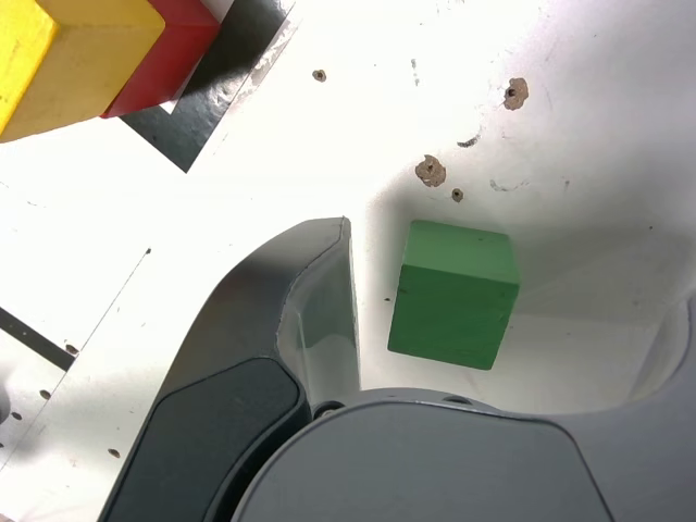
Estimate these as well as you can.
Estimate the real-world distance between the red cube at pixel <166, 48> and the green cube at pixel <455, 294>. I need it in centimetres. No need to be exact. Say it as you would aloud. twelve centimetres
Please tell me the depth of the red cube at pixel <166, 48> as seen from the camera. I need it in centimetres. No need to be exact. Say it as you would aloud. thirteen centimetres
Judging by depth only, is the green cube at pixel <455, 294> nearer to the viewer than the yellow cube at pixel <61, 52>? no
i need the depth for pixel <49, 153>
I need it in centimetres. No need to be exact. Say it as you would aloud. twenty centimetres
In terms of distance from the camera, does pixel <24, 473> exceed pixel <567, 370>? yes
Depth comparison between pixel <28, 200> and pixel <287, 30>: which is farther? pixel <28, 200>
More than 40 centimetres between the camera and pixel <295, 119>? no
